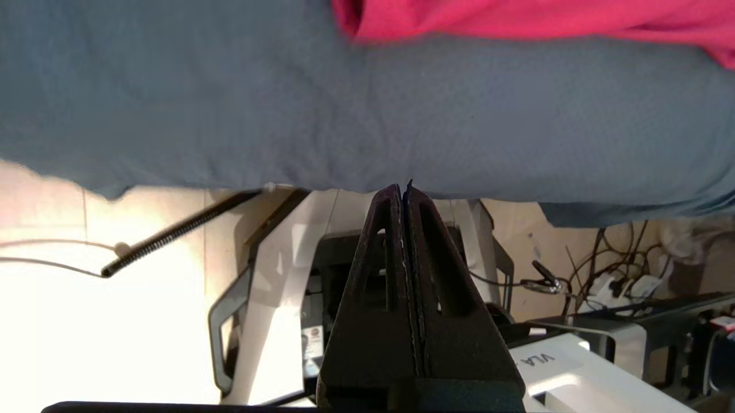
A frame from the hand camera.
What's the depth to the bed seen at (229, 114)?
214 mm
Depth estimate for the surface at (626, 294), please.
1199 mm
Estimate how far from the lens the surface at (479, 156) is.
286 mm
Checking: how far is the surface at (421, 50) from my camera right now?
225 mm
What depth would a depth sensor at the camera report for the surface at (462, 227)?
679 mm
hey which is further back, the surface at (706, 232) or the surface at (489, 93)
The surface at (706, 232)
The surface at (462, 227) is how far from the bed seen at (229, 114)?
535 mm
How far back from the lens is the surface at (165, 277)?
732 mm
